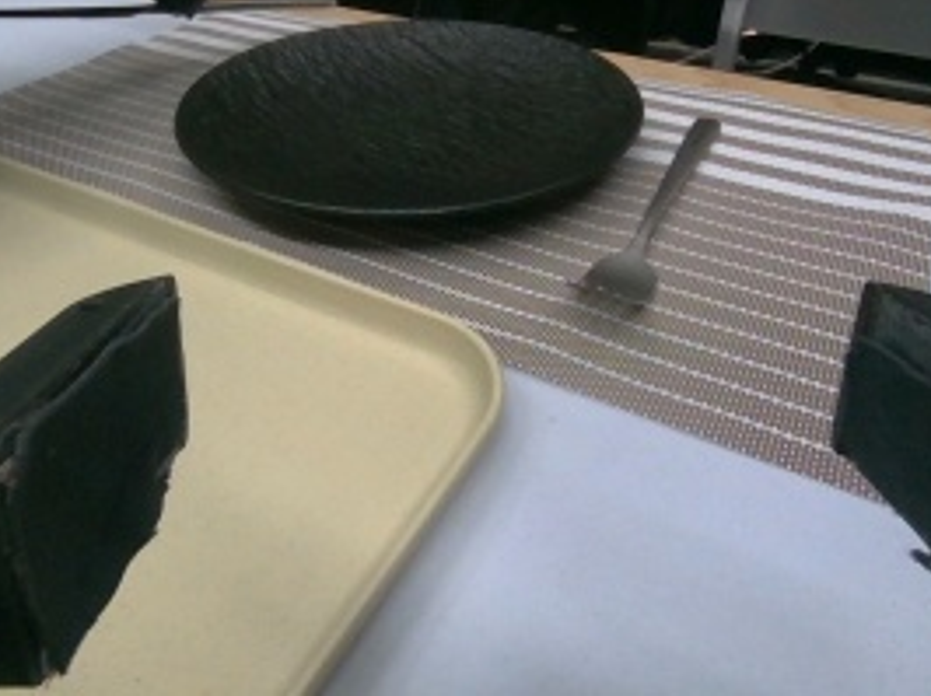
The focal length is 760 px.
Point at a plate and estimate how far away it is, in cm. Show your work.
Location: (421, 117)
Opposite edges: (176, 118), (638, 118)
Apparent size = 638 - 176 = 462 px
Physical size ~ 20.1 cm
Distance = focal length * physical size / apparent size = 760 * 20.1 / 462 = 33.1 cm
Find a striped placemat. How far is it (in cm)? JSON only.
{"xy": [803, 218], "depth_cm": 30.0}
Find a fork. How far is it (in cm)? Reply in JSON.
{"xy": [621, 281], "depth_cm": 26.7}
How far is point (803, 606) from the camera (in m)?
0.170
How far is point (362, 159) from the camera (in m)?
0.330
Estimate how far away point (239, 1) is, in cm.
54.5
